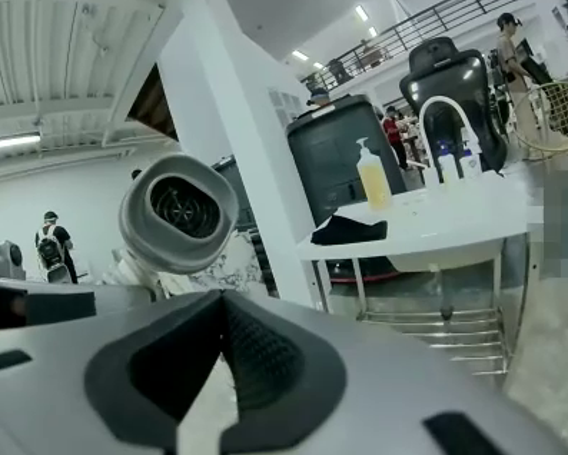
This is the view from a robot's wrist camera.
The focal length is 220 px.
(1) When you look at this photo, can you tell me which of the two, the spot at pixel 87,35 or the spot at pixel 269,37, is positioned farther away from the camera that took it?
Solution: The spot at pixel 269,37 is deeper.
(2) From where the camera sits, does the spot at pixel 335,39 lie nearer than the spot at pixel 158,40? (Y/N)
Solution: N.
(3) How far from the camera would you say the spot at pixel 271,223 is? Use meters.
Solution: The spot at pixel 271,223 sits about 1.16 meters away.
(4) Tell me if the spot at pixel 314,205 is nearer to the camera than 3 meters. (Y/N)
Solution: Y.
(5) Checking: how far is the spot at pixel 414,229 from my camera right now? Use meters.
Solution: Close to 0.64 meters.
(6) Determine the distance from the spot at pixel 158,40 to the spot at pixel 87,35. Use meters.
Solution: 0.72 meters
